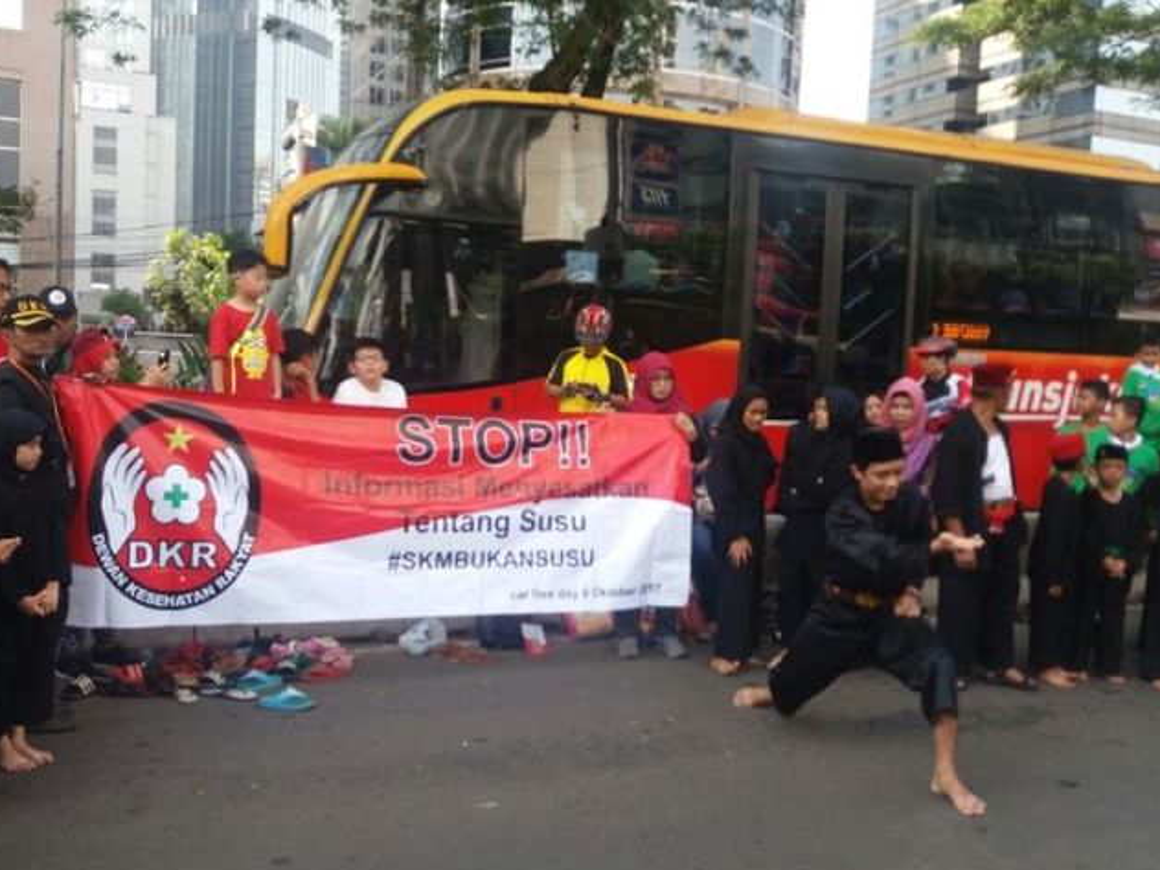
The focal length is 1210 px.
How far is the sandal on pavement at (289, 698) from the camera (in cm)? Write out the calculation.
Opposite edges: (258, 697), (314, 702)
Physical size ≈ 26.7 cm
Apparent size = √((314 − 258)² + (702 − 697)²) = 56 px
Depth = focal length × physical size ÷ apparent size = 1210 × 26.7 ÷ 56 = 576.9 cm
